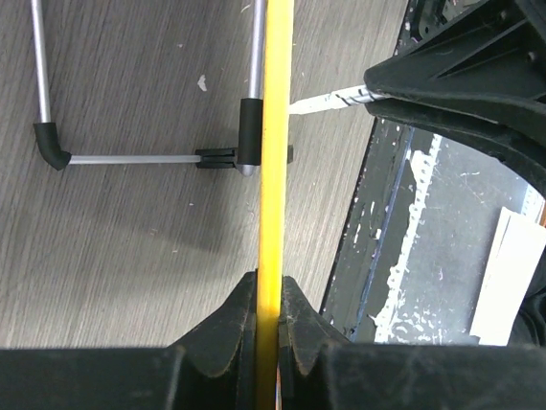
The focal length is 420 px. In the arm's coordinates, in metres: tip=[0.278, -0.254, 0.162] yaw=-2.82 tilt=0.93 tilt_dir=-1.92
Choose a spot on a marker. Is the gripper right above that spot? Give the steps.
Marker: at (345, 98)
Going straight down, the gripper lands at: (118, 226)
Gap right in the picture ~ 0.101 m
Gap up in the picture ~ 0.077 m
Picture right, in the arm's axes = (cos(yaw), sin(yaw)) = (cos(-2.82), sin(-2.82)) = (-0.949, -0.316)
Picture up, in the arm's axes = (-sin(yaw), cos(yaw)) = (0.316, -0.949)
Move = gap right * picture right + gap up * picture up = 0.101 * (-0.949, -0.316) + 0.077 * (0.316, -0.949) = (-0.072, -0.105) m
Goal = tip + move = (0.278, -0.254) + (-0.072, -0.105) = (0.206, -0.359) m
Length of the move = sqrt((-0.072)**2 + (-0.105)**2) = 0.127 m
Lined up (within 0.02 m)? 0.127 >= 0.02, so no
